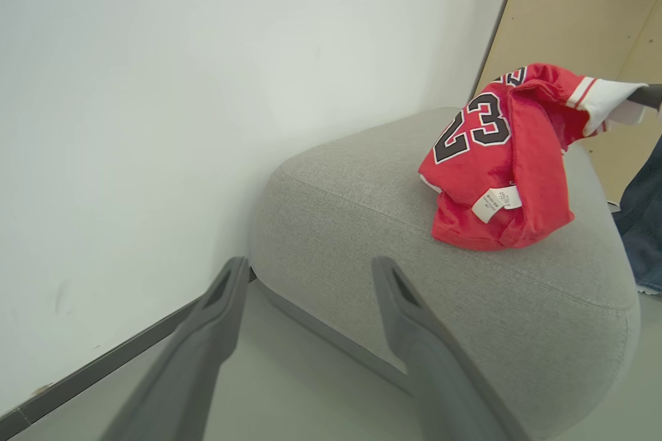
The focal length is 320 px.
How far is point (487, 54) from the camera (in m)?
1.522
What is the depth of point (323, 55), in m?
0.591
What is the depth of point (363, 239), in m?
0.425
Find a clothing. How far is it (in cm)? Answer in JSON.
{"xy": [503, 160], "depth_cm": 34.1}
